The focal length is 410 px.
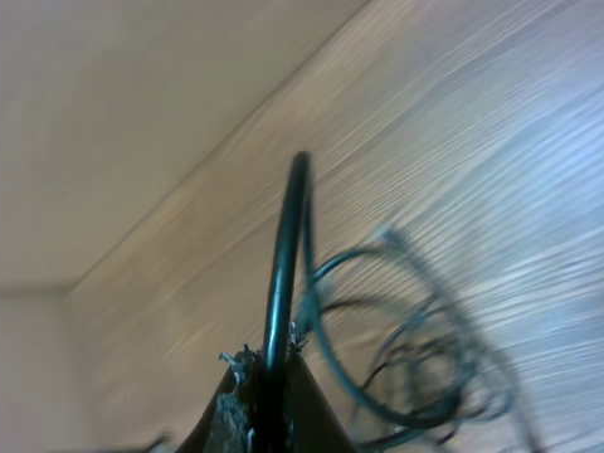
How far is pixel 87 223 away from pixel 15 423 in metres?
0.450

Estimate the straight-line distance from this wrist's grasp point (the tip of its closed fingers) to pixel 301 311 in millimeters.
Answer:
507

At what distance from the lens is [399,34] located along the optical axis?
514mm

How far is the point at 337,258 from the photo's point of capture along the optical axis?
55.9 centimetres

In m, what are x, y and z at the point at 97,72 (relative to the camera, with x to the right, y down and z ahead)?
(-0.238, -0.180, 0.460)

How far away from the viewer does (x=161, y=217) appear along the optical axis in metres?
0.784

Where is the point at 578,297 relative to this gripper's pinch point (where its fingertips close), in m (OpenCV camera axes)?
(0.272, 0.034, 0.312)

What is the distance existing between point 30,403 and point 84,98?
2.333 ft

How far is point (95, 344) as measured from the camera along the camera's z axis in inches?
36.31

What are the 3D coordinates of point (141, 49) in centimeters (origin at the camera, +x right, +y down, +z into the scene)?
(-18.5, -20.4, 45.8)

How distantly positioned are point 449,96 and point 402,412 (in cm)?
38.1

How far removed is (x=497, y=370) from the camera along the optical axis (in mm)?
446

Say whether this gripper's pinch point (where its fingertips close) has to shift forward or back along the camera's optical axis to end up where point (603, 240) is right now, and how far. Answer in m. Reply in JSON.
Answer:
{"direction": "forward", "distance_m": 0.302}

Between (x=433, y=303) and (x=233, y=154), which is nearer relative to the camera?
(x=433, y=303)

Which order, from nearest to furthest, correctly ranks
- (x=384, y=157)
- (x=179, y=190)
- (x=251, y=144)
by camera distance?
(x=384, y=157), (x=251, y=144), (x=179, y=190)

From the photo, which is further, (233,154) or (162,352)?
(162,352)

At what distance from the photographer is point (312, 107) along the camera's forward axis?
0.586m

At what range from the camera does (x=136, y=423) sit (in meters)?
0.824

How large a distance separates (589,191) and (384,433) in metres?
0.358

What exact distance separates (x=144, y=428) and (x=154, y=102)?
0.649 m

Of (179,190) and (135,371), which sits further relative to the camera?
(135,371)

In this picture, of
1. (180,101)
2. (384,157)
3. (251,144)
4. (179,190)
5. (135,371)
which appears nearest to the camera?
(384,157)

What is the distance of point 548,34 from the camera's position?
42.4 cm

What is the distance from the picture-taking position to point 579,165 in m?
0.407

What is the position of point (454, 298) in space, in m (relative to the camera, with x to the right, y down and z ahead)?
(0.173, 0.082, 0.472)

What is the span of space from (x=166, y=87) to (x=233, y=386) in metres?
0.527

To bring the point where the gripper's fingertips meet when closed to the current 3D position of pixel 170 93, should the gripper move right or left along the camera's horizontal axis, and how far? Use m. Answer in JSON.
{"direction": "left", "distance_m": 0.172}
